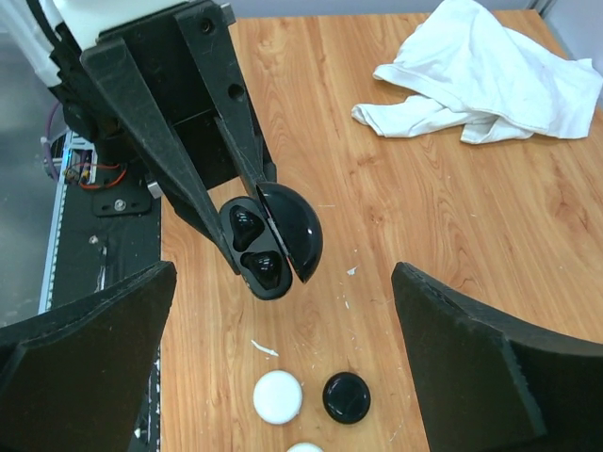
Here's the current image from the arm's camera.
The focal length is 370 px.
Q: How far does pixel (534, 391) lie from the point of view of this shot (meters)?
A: 0.063 m
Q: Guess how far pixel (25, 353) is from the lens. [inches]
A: 2.7 in
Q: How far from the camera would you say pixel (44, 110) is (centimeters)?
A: 51.7 cm
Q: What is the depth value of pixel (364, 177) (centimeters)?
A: 50.8 cm
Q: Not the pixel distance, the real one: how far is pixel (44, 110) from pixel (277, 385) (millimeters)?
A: 494 mm
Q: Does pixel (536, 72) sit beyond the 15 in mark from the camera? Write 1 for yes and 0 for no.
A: 1
